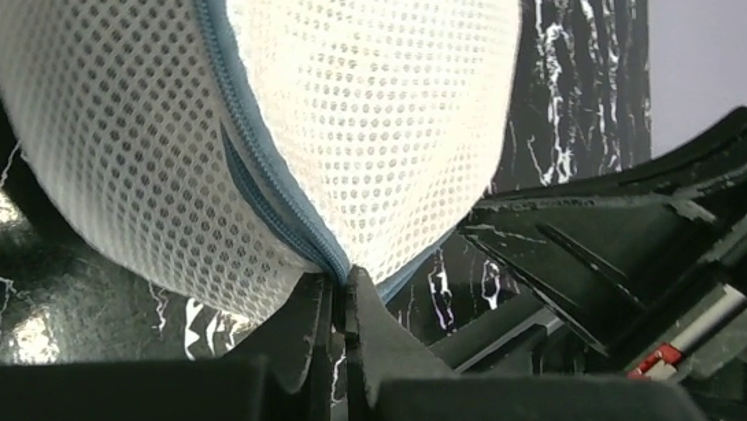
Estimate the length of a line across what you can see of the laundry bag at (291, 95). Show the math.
Actual size ≈ 16.8 cm
Opposite edges: (2, 95), (509, 95)
Apparent size = 509 - 2 = 507 px
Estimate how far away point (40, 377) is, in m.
0.03
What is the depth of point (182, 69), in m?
0.13
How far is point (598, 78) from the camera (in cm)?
52.6
